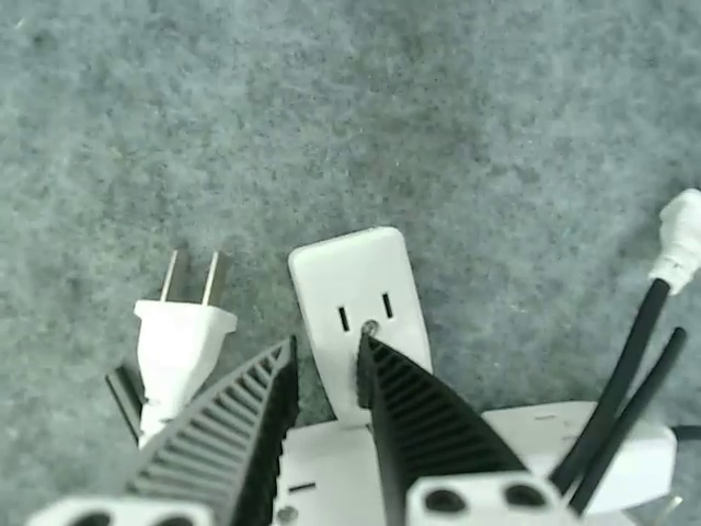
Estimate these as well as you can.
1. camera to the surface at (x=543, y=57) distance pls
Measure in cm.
About 14.2 cm from the camera.
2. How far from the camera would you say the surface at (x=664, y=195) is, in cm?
Approximately 15.5 cm.
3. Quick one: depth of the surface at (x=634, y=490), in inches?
Estimated at 5.6 in.
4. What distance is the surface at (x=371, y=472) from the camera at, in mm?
Roughly 135 mm.
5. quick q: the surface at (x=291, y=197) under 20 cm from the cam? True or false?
True
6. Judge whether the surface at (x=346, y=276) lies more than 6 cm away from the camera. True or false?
True
